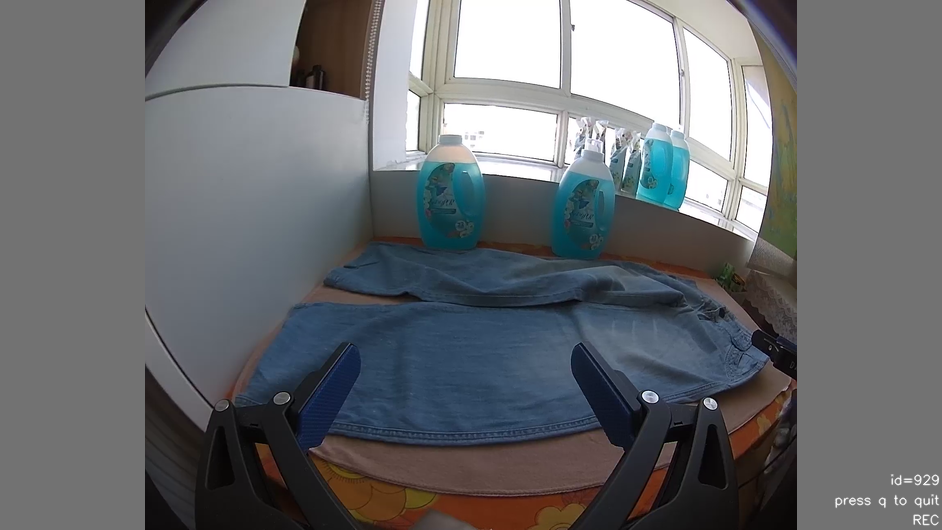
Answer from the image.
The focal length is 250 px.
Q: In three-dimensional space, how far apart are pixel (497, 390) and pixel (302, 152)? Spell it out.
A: twenty inches
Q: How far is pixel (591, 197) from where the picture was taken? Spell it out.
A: twenty inches
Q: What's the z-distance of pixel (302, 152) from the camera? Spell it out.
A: fourteen inches
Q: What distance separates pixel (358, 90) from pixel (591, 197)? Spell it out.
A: twenty-five inches
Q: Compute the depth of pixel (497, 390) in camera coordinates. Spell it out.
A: ten inches
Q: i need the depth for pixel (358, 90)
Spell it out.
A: nineteen inches
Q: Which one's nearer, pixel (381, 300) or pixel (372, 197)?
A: pixel (381, 300)
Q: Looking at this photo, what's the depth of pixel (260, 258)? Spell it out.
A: twelve inches
